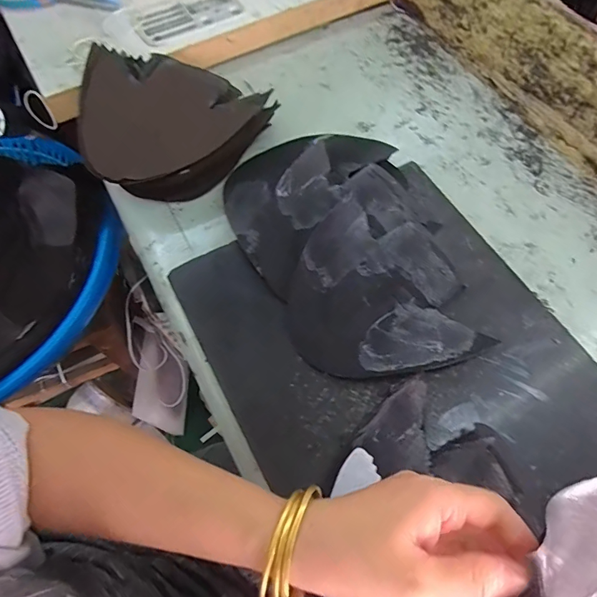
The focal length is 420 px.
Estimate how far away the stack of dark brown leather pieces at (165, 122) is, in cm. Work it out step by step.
Edge pixels: (85, 65), (267, 126)
Actual size ≈ 21.8 cm
Size in pixels = √((267 − 85)² + (126 − 65)²) = 192 px
Depth = focal length × actual size ÷ size in pixels = 420 × 21.8 ÷ 192 = 47.7 cm
